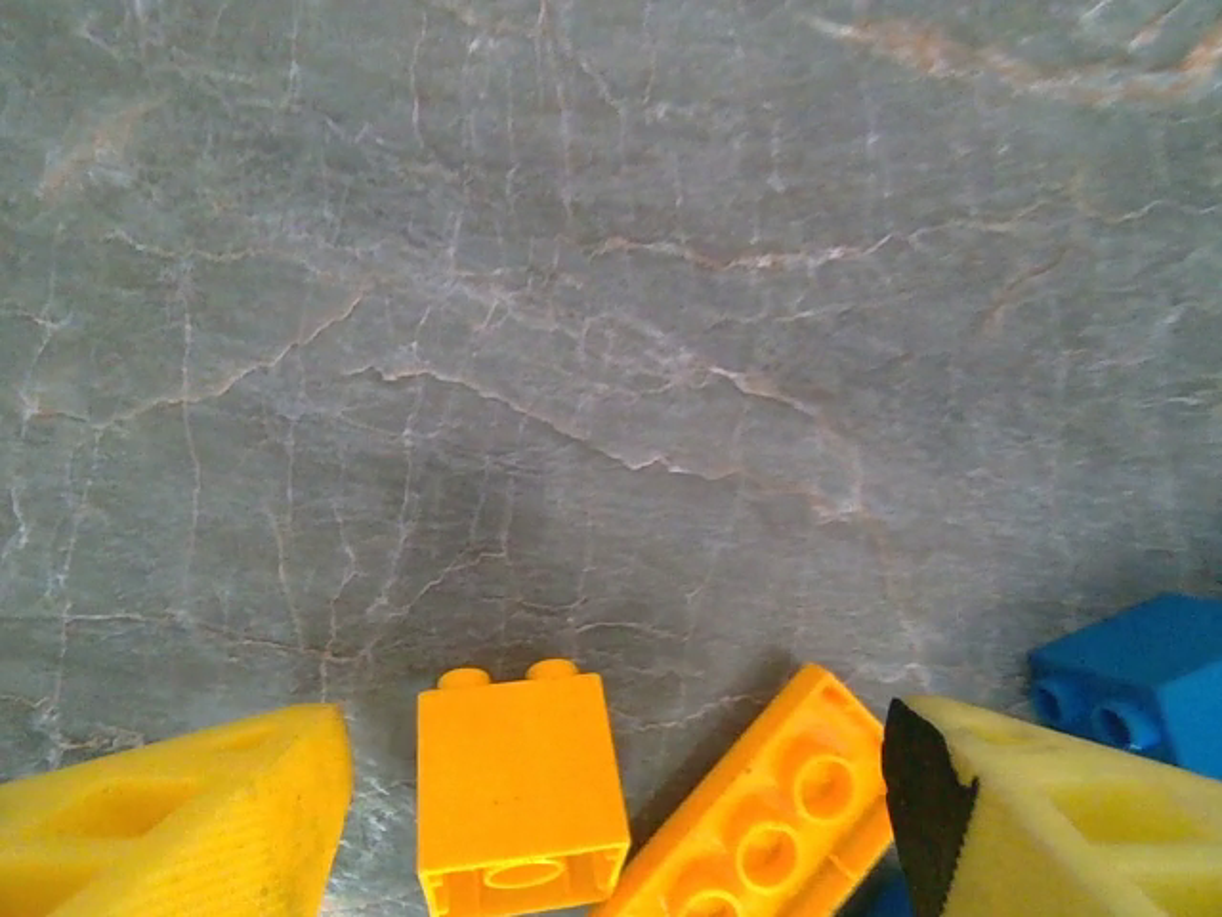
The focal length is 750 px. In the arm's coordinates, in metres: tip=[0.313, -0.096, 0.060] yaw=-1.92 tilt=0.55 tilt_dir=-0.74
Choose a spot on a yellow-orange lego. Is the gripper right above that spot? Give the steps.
Yellow-orange lego: pixel (524, 820)
Where the gripper would land: (564, 672)
Gap right in the image ≈ -0.009 m
Gap up in the image ≈ -0.019 m
Image right, in the arm's axes = (cos(yaw), sin(yaw)) = (cos(-1.92), sin(-1.92)) = (-0.342, -0.940)
Image up, in the arm's axes = (-sin(yaw), cos(yaw)) = (0.940, -0.342)
Move = gap right * image right + gap up * image up = -0.009 * (-0.342, -0.940) + (-0.019) * (0.940, -0.342) = (-0.015, 0.015) m
New position = tip + move = (0.313, -0.096) + (-0.015, 0.015) = (0.298, -0.081) m
Length of the move = sqrt((-0.015)^2 + 0.015^2) = 0.021 m
Lined up (within 0.02 m)? 0.021 >= 0.02, so no
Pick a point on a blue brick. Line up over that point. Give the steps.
Blue brick: pixel (1131, 682)
Where the gripper would land: (564, 672)
Gap right in the image ≈ 0.102 m
Gap up in the image ≈ -0.004 m
Image right, in the arm's axes = (cos(yaw), sin(yaw)) = (cos(-1.92), sin(-1.92)) = (-0.342, -0.940)
Image up, in the arm's axes = (-sin(yaw), cos(yaw)) = (0.940, -0.342)
Move = gap right * image right + gap up * image up = 0.102 * (-0.342, -0.940) + (-0.004) * (0.940, -0.342) = (-0.039, -0.095) m
New position = tip + move = (0.313, -0.096) + (-0.039, -0.095) = (0.274, -0.191) m
Length of the move = sqrt((-0.039)^2 + (-0.095)^2) = 0.103 m
Lined up already (within 0.02 m)? 0.103 >= 0.02, so no
